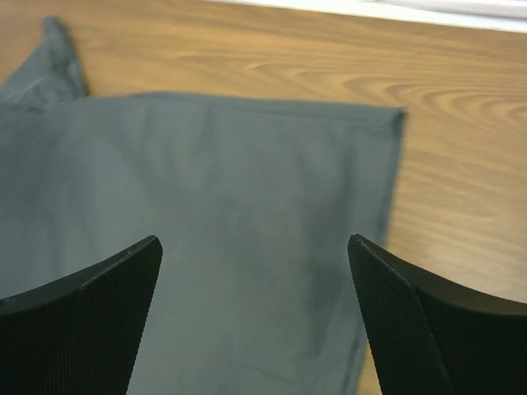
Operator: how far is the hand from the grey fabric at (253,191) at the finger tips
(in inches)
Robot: 6.1 inches.
